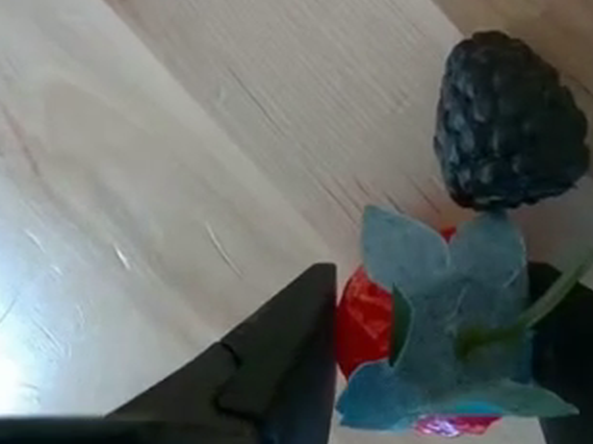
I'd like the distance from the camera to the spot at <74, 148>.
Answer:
0.137 meters
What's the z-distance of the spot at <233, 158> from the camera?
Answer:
0.125 meters
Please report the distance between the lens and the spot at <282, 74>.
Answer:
0.117 meters
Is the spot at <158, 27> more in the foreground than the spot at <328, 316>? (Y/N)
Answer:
N
